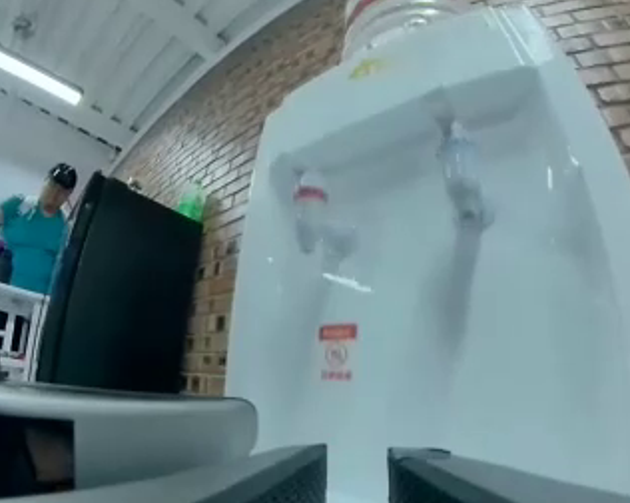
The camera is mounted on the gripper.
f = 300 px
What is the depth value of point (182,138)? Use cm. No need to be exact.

163 centimetres.

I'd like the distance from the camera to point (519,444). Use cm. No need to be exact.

12 centimetres.

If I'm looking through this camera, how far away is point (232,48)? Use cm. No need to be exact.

178 centimetres.

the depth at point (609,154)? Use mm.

118 millimetres.

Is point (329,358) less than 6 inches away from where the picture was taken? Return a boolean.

False

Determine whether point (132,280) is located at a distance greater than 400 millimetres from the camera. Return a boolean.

True

